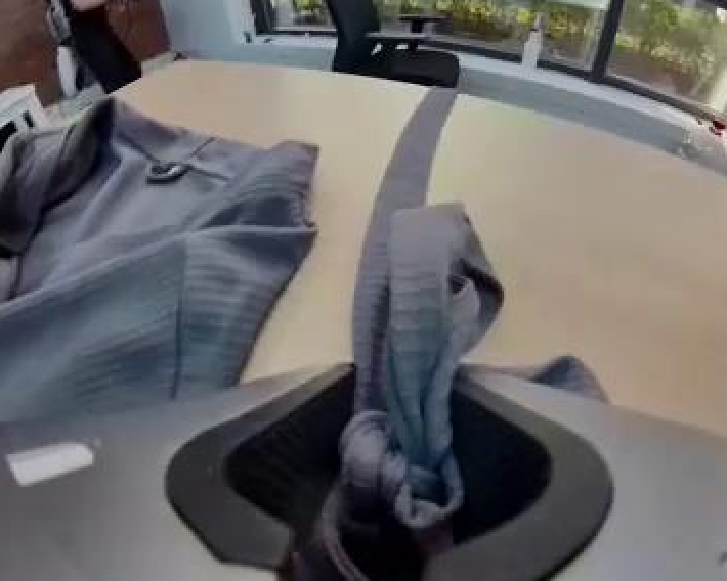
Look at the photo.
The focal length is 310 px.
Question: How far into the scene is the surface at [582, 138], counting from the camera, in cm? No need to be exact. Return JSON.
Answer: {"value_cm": 21}

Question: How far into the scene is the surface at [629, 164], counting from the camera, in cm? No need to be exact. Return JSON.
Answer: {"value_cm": 18}

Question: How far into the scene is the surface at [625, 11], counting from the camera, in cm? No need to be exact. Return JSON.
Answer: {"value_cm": 78}

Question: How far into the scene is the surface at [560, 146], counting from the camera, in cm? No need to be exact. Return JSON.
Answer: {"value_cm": 20}

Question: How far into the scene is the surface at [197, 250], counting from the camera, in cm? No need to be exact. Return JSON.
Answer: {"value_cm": 13}

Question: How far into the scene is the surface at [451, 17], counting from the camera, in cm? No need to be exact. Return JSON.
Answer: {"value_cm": 131}

